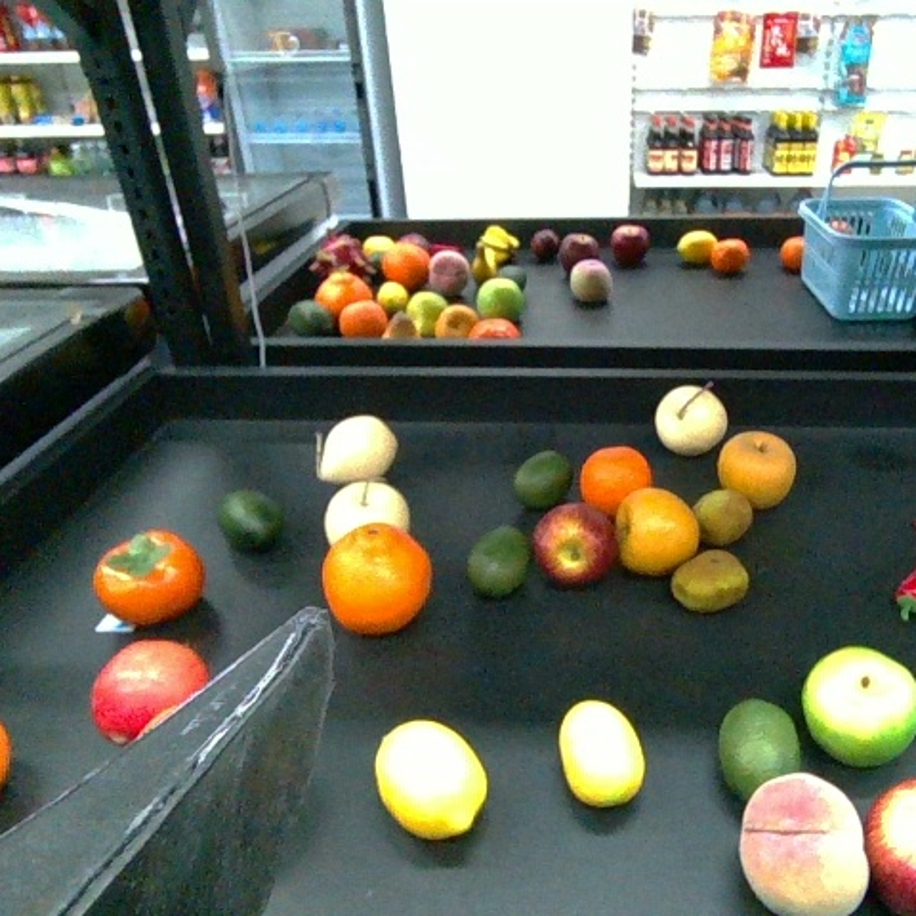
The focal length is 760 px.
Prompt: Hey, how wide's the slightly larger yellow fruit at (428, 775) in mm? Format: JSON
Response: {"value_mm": 88}

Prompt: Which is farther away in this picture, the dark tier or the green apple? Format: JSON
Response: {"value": "dark tier"}

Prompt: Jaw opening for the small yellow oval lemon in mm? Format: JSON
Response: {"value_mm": 59}

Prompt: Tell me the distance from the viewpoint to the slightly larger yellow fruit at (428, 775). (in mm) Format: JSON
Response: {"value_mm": 502}

